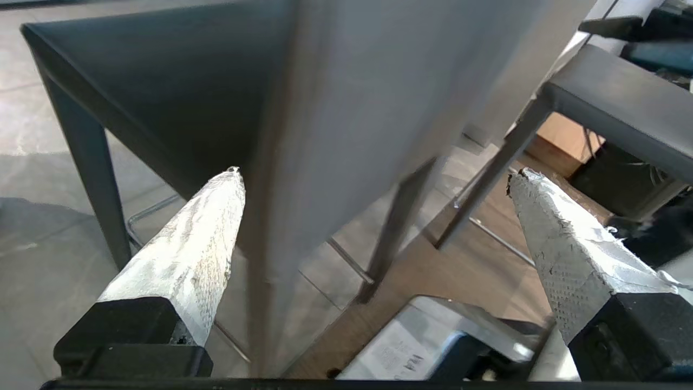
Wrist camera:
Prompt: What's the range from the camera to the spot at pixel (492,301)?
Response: About 103.5cm.

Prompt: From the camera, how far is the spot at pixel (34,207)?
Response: About 87.0cm.

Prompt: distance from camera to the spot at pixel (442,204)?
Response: About 127.6cm.

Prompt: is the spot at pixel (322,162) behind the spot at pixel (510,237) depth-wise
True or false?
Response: False.

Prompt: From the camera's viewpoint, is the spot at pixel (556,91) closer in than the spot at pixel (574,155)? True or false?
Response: True.

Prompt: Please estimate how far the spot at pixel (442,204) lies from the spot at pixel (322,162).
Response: About 110.3cm.

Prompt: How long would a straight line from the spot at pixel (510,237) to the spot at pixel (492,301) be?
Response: About 31.1cm.

